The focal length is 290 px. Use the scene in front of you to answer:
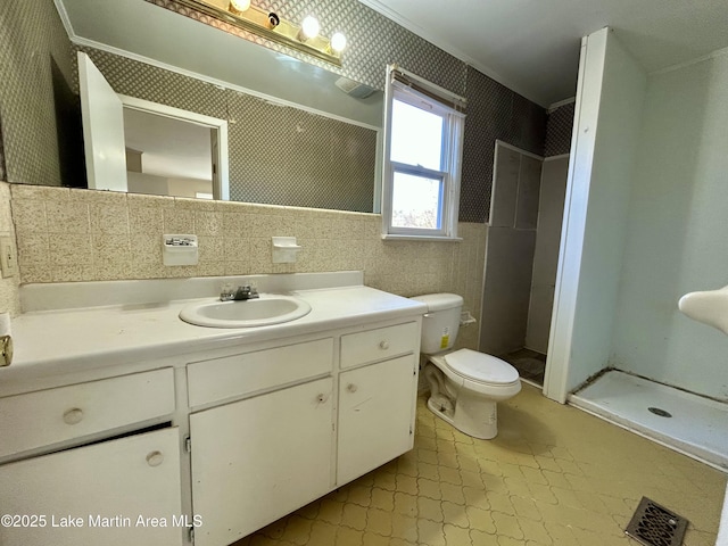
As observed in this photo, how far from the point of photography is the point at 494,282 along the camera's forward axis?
8.10ft

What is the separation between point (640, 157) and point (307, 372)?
2822 mm

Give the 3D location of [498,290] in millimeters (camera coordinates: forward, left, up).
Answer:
(2523, -1159, -152)

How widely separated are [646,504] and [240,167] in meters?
2.29

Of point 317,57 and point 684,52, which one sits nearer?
point 317,57

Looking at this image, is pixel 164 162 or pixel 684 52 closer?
pixel 164 162

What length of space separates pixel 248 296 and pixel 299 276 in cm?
28

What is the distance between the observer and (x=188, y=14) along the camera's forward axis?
116 cm

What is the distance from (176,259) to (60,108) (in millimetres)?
582

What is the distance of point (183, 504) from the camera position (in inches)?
33.2

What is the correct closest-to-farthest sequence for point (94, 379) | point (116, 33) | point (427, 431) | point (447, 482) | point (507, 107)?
point (94, 379), point (116, 33), point (447, 482), point (427, 431), point (507, 107)

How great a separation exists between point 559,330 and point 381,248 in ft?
4.34

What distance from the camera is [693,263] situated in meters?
2.02

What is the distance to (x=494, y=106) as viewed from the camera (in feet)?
7.30

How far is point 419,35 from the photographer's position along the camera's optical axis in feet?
5.78

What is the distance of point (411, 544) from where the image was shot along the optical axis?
106 cm

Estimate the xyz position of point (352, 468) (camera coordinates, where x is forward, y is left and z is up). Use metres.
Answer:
(1.18, 0.05, -0.79)

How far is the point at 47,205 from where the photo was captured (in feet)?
3.10

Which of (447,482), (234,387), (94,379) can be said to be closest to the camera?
(94,379)

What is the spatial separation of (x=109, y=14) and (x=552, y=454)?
2.70m

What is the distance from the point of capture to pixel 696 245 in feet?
6.57

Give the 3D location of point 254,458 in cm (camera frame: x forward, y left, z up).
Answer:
(94, 35, -59)

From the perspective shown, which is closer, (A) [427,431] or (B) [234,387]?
(B) [234,387]
